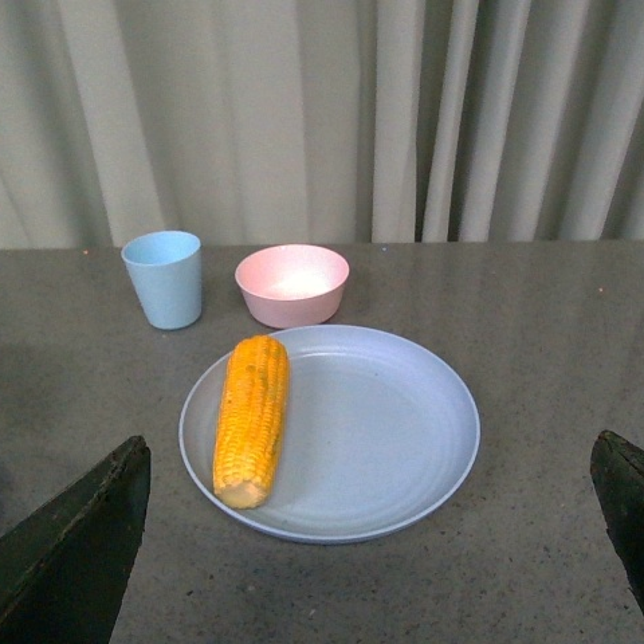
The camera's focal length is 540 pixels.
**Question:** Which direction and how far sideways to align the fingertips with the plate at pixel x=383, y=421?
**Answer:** Right by 3.8 cm.

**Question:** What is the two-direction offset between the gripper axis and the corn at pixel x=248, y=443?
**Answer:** Left by 5.9 cm, down by 17.5 cm.

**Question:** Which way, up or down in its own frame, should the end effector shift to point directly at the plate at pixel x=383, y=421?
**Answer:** Down.

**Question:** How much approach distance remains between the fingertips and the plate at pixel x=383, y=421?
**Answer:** 25.7 cm.

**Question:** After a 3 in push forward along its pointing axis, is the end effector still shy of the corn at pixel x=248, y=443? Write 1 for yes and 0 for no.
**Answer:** 1

